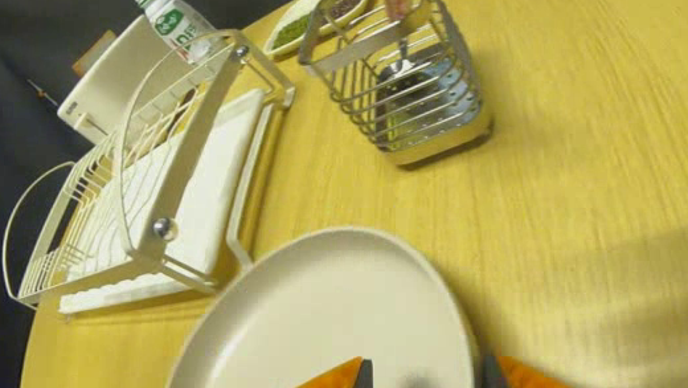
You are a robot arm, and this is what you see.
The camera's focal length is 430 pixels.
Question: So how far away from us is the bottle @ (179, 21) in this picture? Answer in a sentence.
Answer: The distance between the lens and the bottle @ (179, 21) is 20.2 inches.

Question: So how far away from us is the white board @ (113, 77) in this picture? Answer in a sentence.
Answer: The distance between the lens and the white board @ (113, 77) is 20.9 inches.

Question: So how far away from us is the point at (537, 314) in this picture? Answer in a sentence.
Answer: The distance between the lens and the point at (537, 314) is 6.3 inches.

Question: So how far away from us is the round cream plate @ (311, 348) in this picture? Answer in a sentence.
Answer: The distance between the lens and the round cream plate @ (311, 348) is 8.5 inches.

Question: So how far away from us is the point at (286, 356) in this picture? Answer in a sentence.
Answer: The distance between the lens and the point at (286, 356) is 8.8 inches.

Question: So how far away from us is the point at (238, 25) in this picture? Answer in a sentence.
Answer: The distance between the lens and the point at (238, 25) is 33.4 inches.

